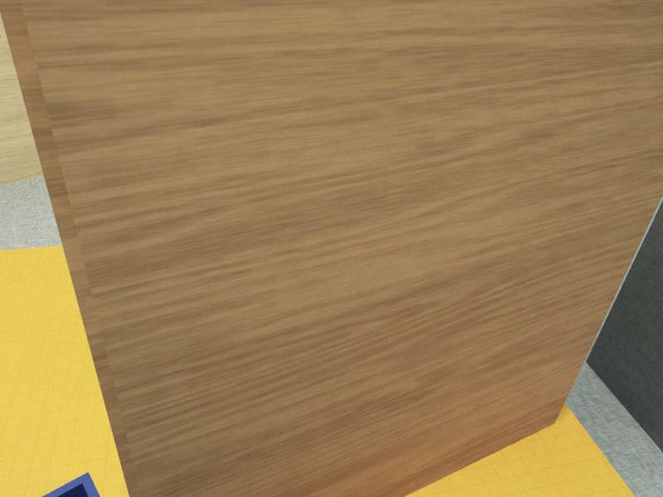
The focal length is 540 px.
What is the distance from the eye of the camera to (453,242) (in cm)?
37.0

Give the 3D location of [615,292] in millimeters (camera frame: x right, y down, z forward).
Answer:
(283, 44, 534)

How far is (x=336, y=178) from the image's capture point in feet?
0.958

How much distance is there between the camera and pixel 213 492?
39.6cm

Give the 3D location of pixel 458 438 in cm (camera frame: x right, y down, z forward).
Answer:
(13.0, 19.4, 54.6)

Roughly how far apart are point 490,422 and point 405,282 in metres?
0.273

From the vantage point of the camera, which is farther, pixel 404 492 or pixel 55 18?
pixel 404 492

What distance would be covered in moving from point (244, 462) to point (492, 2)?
342 millimetres

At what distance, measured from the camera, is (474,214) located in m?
0.364

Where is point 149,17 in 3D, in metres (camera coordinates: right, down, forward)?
(-0.070, -0.089, 0.207)

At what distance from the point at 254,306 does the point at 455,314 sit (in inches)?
6.97

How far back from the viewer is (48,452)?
57.6cm

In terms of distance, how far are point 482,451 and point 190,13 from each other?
0.545 meters

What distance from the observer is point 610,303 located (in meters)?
0.542

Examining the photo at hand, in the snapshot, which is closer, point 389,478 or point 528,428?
point 389,478

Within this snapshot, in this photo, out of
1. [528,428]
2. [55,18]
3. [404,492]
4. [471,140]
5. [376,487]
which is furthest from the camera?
[528,428]

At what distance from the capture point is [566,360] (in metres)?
0.567

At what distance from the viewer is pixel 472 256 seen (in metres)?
0.389

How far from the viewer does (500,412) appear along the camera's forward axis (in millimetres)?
559

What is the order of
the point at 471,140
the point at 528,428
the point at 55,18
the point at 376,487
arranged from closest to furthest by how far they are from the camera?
1. the point at 55,18
2. the point at 471,140
3. the point at 376,487
4. the point at 528,428

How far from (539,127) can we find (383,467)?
335mm

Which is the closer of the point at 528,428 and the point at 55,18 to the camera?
the point at 55,18

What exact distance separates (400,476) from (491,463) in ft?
0.433
